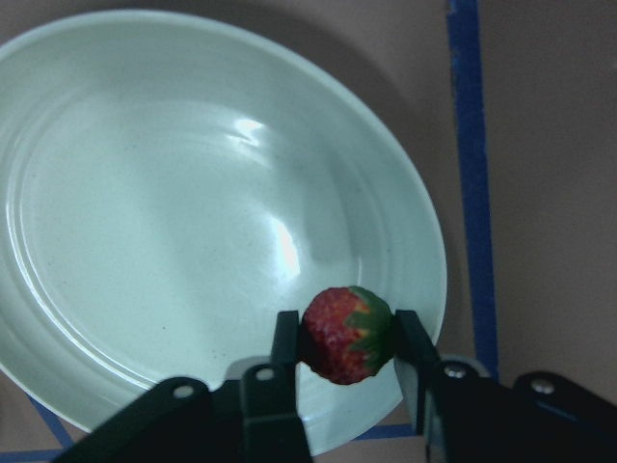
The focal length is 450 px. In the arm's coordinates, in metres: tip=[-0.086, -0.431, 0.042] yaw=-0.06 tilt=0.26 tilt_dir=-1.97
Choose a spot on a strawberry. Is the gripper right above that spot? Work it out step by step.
Strawberry: at (345, 327)
Where the gripper would land: (348, 339)
Offset right in the image ≈ -0.001 m
Offset up in the image ≈ 0.014 m
Image right, in the arm's axes = (cos(yaw), sin(yaw)) = (cos(-0.06), sin(-0.06)) = (0.998, -0.060)
Image up, in the arm's axes = (-sin(yaw), cos(yaw)) = (0.060, 0.998)
Move = offset right × image right + offset up × image up = -0.001 × (0.998, -0.060) + 0.014 × (0.060, 0.998) = (0.000, 0.014) m
Target = tip + move = (-0.086, -0.431) + (0.000, 0.014) = (-0.086, -0.417) m
Length of the move = √(0.000² + 0.014²) = 0.014 m
Lined up (within 0.02 m)? 0.014 < 0.02, so yes
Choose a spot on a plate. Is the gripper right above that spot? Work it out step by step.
Plate: at (196, 182)
Where the gripper would land: (348, 339)
Offset right in the image ≈ -0.060 m
Offset up in the image ≈ 0.046 m
Image right, in the arm's axes = (cos(yaw), sin(yaw)) = (cos(-0.06), sin(-0.06)) = (0.998, -0.060)
Image up, in the arm's axes = (-sin(yaw), cos(yaw)) = (0.060, 0.998)
Move = offset right × image right + offset up × image up = -0.060 × (0.998, -0.060) + 0.046 × (0.060, 0.998) = (-0.057, 0.050) m
Target = tip + move = (-0.086, -0.431) + (-0.057, 0.050) = (-0.143, -0.381) m
Length of the move = √((-0.057)² + 0.050²) = 0.076 m
Lined up (within 0.02 m)? 0.076 ≥ 0.02, so no
